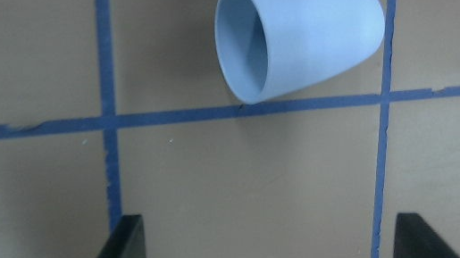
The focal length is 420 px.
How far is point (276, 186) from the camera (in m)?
0.35
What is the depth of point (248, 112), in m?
0.33
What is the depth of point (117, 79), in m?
0.29
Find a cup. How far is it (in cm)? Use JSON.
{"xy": [288, 35], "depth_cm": 24.7}
